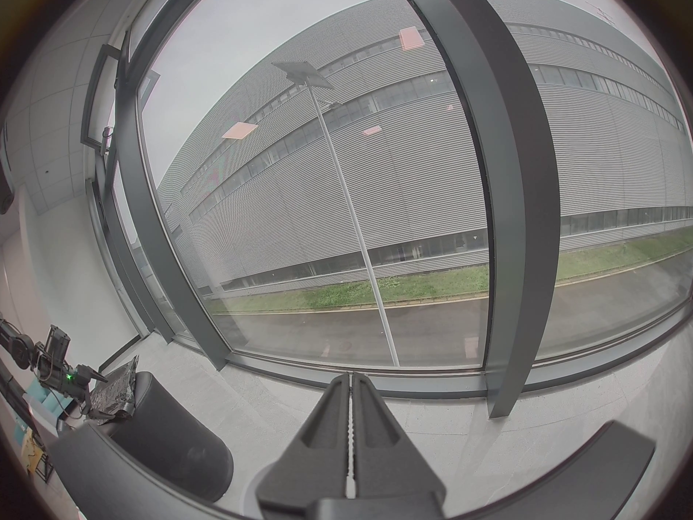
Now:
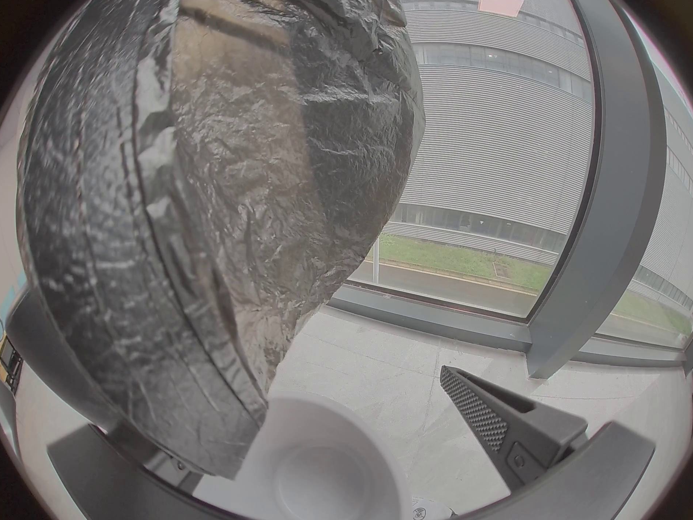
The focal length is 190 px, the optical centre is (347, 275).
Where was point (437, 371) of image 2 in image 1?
[407, 427]
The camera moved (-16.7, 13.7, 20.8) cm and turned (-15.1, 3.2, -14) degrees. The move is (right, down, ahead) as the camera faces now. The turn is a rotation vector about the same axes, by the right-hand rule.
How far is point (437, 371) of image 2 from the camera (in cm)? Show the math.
Same point in image 1: (407, 427)
Lens distortion: too large to triangulate
Depth ~ 41.8 cm
